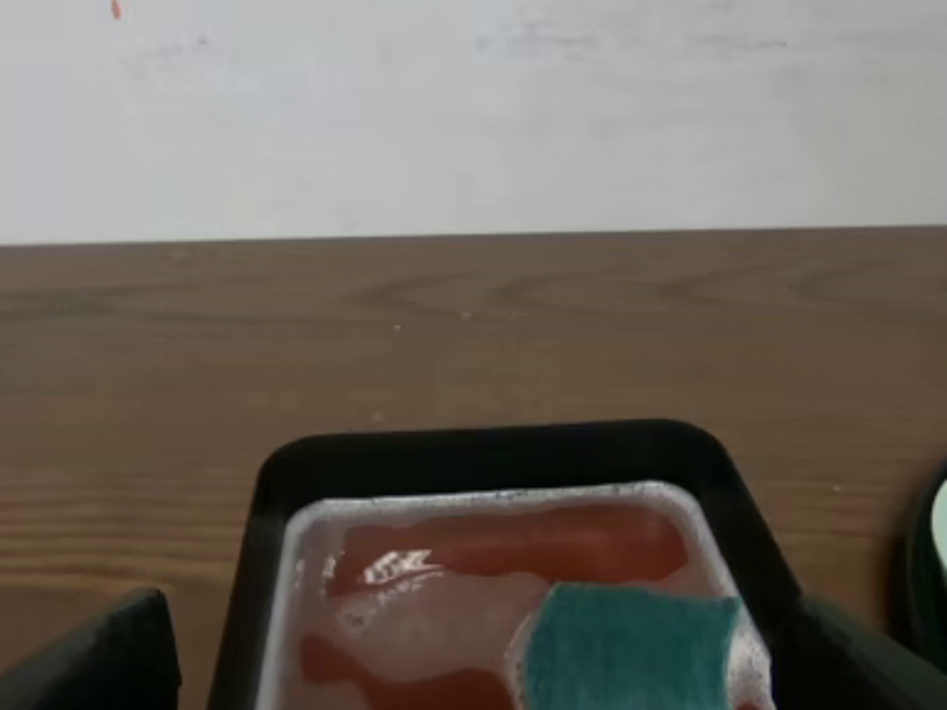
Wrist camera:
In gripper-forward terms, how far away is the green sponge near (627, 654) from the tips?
0.113 m

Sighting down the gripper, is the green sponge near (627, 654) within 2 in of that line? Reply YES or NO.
NO

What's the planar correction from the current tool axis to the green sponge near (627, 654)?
right: 0.048 m / down: 0.123 m

